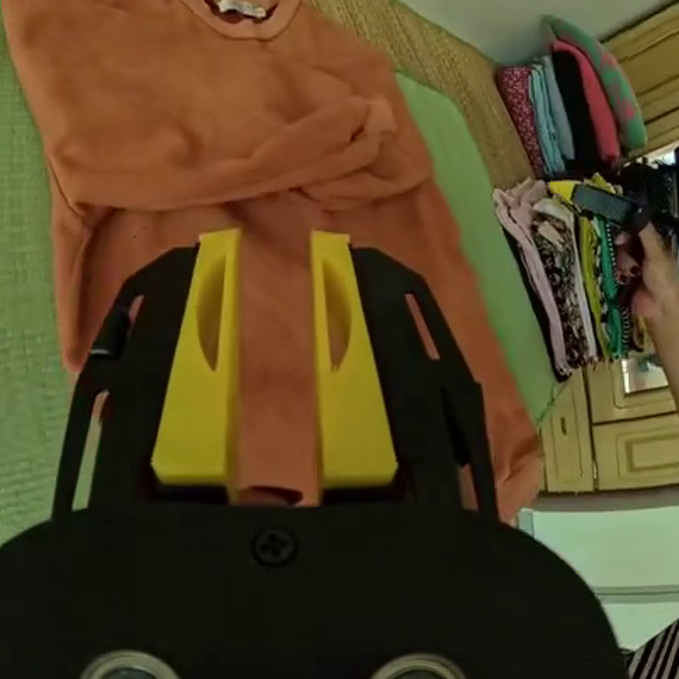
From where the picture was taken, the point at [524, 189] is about 94.7cm away.
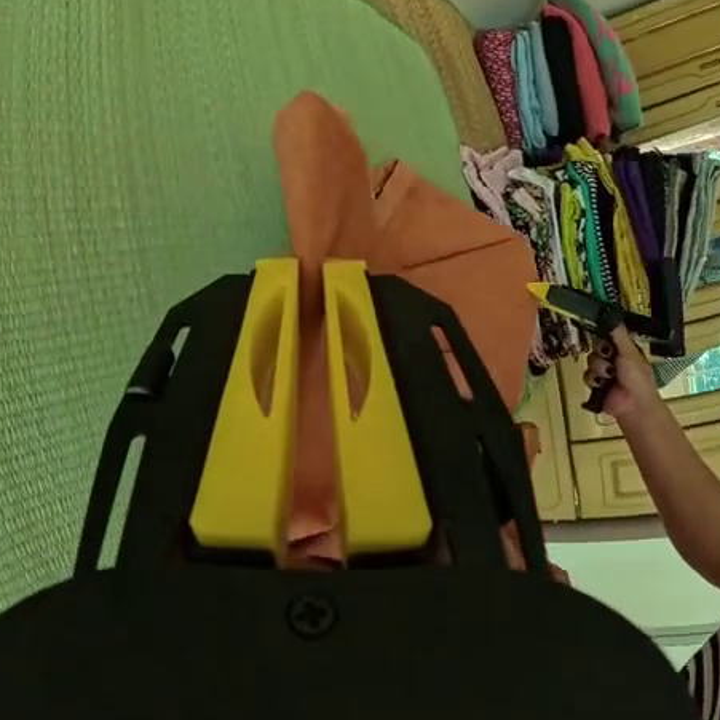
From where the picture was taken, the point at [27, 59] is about 20.4cm away.
